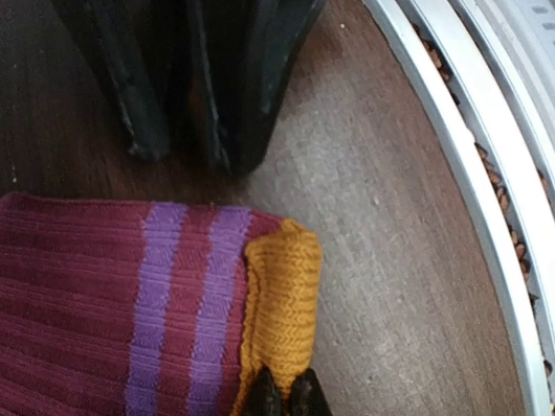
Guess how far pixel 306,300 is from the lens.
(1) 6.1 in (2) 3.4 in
2
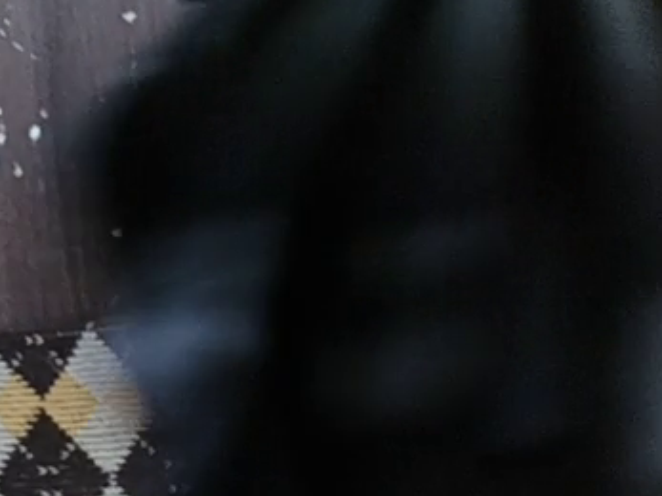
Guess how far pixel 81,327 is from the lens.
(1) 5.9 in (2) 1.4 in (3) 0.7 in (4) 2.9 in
1
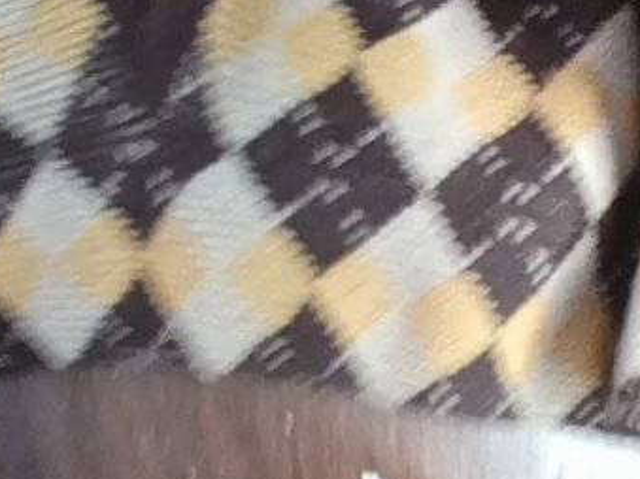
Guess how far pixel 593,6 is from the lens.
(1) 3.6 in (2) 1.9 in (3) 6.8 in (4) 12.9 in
1
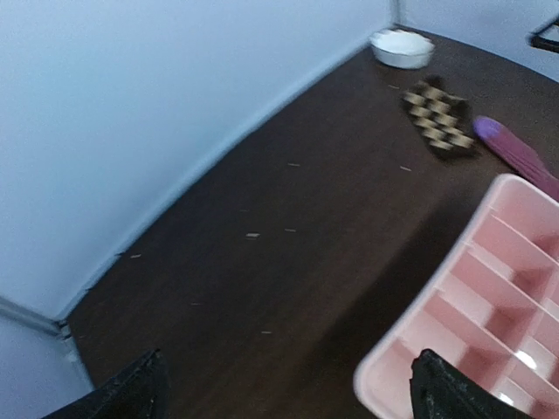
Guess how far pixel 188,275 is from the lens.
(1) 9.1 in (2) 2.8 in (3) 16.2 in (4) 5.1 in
3
